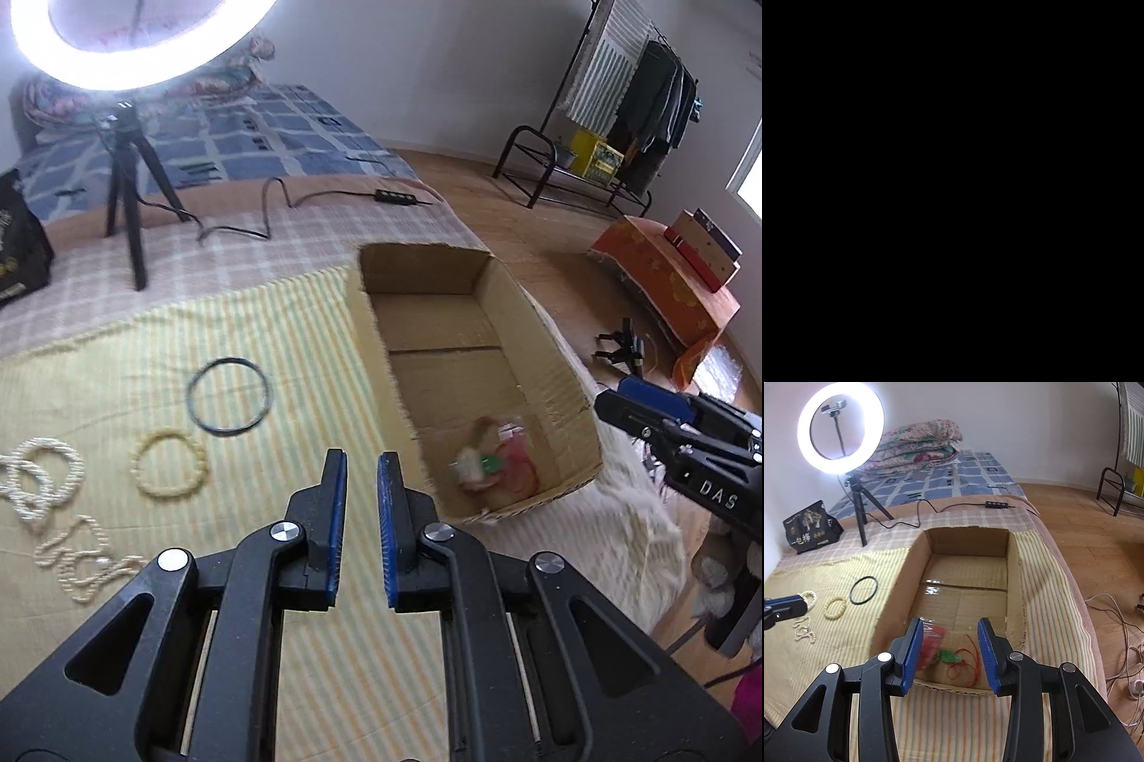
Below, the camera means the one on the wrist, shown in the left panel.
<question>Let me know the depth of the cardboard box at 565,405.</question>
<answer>31.0cm.</answer>
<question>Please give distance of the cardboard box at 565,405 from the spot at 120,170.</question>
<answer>49.7cm.</answer>
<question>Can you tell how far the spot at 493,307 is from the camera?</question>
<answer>38.6cm.</answer>
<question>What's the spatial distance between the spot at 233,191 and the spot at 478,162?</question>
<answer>188.6cm.</answer>
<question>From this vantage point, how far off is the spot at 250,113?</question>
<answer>73.9cm.</answer>
